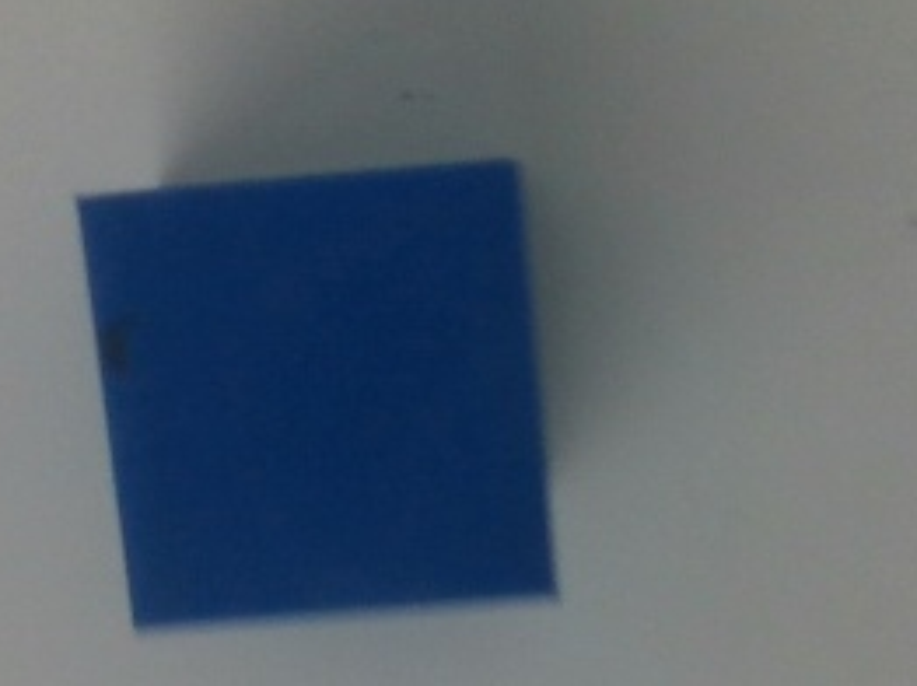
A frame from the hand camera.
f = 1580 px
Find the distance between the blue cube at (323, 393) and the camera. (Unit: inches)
Approximately 7.0 in
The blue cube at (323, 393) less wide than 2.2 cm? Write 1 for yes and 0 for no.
0
